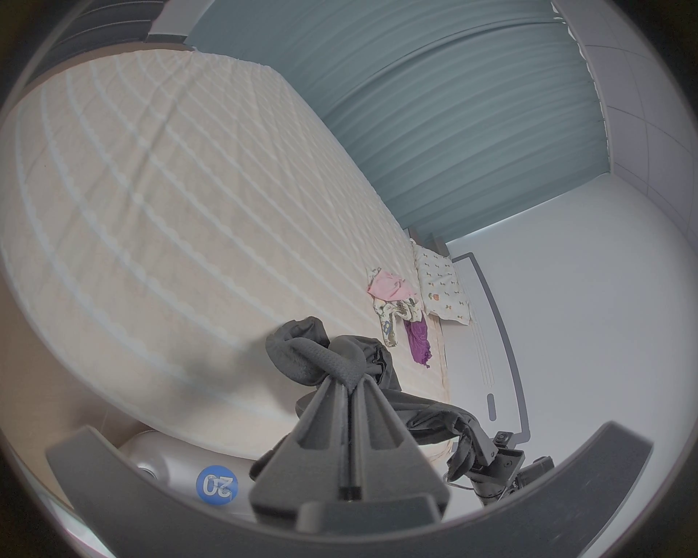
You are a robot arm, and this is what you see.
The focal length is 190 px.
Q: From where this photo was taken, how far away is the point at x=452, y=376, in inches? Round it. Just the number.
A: 40
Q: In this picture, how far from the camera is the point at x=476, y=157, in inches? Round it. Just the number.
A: 47
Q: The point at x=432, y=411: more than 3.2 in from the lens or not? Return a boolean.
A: True
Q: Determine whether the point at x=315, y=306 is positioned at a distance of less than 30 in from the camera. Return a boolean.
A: True
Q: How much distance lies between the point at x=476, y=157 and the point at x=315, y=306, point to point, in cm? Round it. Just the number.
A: 175
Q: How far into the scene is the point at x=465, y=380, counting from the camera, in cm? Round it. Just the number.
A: 94
